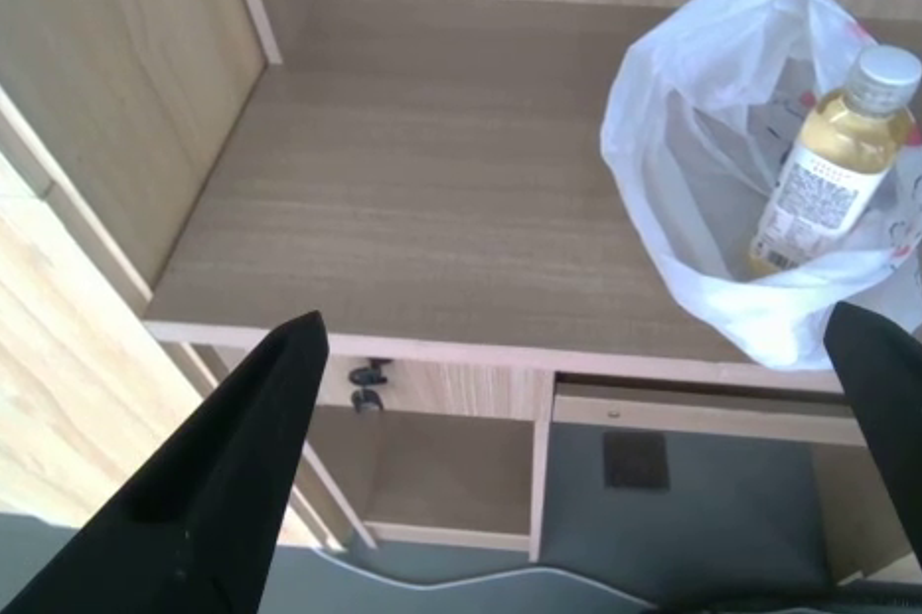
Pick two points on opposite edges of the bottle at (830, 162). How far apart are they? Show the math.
True span ≈ 5.8 cm
Edge pixels: (793, 142), (875, 187)
Span in pixels = sqrt((875 - 793)^2 + (187 - 142)^2) = 94 px
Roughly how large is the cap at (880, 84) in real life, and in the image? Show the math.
True span ≈ 4.1 cm
Edge pixels: (867, 112), (899, 48)
Span in pixels = sqrt((899 - 867)^2 + (112 - 48)^2) = 72 px
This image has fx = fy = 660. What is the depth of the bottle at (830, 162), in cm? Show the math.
Depth = focal length * true span / span in pixels = 660 * 5.8 / 94 = 40.7 cm
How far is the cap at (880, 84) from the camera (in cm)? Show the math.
Depth = focal length * true span / span in pixels = 660 * 4.1 / 72 = 37.6 cm
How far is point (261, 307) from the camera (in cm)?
49.9
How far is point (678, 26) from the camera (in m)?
0.538
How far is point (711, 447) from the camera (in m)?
1.216
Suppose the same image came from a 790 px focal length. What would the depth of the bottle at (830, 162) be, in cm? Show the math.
Depth = focal length * true span / span in pixels = 790 * 5.8 / 94 = 48.7 cm
